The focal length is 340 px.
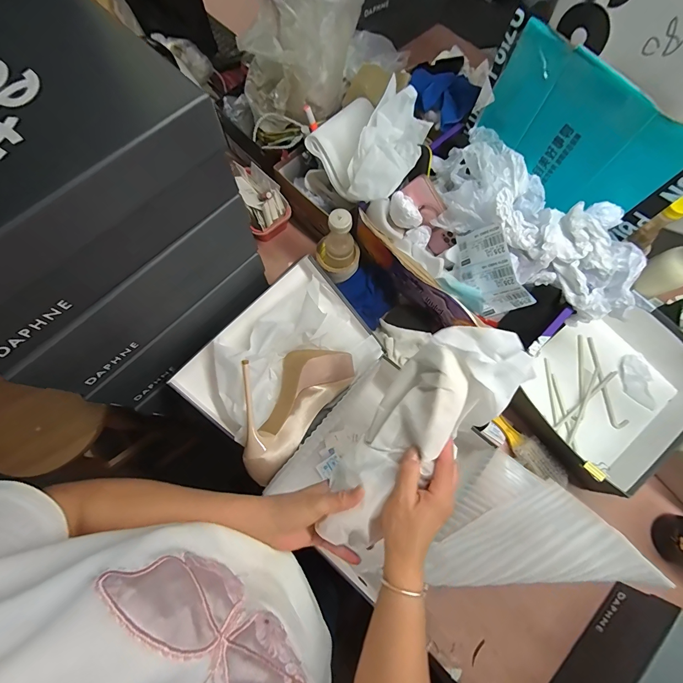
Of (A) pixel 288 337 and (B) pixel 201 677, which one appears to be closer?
(B) pixel 201 677

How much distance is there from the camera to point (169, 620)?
0.230m

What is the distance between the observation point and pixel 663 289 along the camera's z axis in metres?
0.603

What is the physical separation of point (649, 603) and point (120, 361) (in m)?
0.837

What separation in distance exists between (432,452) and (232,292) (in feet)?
1.201

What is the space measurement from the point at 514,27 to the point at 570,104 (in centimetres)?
14.8

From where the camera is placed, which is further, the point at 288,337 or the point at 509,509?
the point at 288,337

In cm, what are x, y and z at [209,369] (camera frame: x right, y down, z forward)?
(-21.7, 4.6, 55.4)

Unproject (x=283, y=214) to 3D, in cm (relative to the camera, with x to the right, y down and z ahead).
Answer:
(-12.2, -26.6, 70.8)

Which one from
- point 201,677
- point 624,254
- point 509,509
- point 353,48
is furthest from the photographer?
point 353,48

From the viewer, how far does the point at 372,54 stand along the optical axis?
0.759 metres

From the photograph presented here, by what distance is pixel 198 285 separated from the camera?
44.5 centimetres

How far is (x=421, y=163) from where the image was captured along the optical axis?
0.614m

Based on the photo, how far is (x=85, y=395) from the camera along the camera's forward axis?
428mm

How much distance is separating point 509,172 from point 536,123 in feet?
0.404

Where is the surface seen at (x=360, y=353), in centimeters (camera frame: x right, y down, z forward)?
(3.7, 2.3, 65.1)

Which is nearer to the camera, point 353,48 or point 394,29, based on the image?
point 353,48

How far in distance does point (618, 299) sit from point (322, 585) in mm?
723

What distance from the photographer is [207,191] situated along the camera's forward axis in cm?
35.8

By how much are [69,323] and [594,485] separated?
809 mm

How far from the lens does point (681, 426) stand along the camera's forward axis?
58.7 cm

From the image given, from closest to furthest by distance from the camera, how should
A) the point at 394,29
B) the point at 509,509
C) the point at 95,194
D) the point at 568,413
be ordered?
the point at 95,194 < the point at 509,509 < the point at 568,413 < the point at 394,29

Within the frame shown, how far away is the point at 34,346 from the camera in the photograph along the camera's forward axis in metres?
0.325
